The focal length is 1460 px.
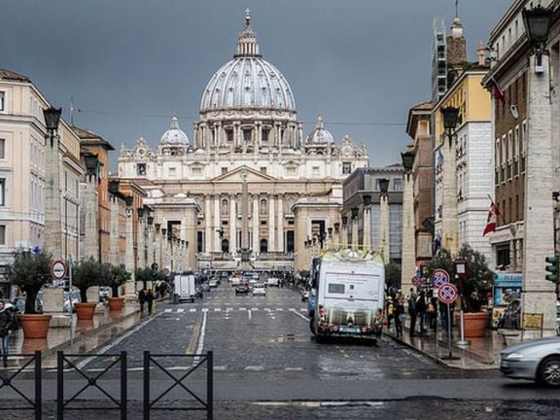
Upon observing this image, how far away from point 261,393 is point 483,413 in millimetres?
4899

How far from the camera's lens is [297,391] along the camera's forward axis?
24.9m

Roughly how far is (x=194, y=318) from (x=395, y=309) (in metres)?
20.2

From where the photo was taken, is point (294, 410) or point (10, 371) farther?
point (10, 371)

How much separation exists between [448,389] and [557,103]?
3200cm

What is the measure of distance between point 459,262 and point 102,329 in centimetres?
1630

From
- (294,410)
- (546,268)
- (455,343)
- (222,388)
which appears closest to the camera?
(294,410)

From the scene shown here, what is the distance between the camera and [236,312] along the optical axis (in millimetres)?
78281

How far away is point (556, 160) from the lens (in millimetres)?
55665

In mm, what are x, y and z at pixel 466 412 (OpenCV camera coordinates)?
(2661, 2898, 20966)

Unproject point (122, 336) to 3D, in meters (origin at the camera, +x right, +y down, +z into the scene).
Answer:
(-5.23, 4.23, 48.62)

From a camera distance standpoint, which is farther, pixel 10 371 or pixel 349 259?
pixel 349 259

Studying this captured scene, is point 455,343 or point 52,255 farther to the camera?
point 52,255

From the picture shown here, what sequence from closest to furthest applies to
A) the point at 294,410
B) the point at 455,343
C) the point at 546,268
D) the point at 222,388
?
1. the point at 294,410
2. the point at 222,388
3. the point at 546,268
4. the point at 455,343

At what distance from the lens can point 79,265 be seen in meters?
60.2

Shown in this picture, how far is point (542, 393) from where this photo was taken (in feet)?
78.9

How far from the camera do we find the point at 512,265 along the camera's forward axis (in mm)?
65353

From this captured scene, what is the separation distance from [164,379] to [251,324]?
32.4 meters

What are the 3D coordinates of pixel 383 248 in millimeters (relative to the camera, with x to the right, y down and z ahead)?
(4880, 1810, 69053)

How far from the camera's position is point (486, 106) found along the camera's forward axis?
77429 mm

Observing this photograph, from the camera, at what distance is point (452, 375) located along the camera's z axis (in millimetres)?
28873

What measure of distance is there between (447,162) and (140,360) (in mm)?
18128

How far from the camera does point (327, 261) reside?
145ft
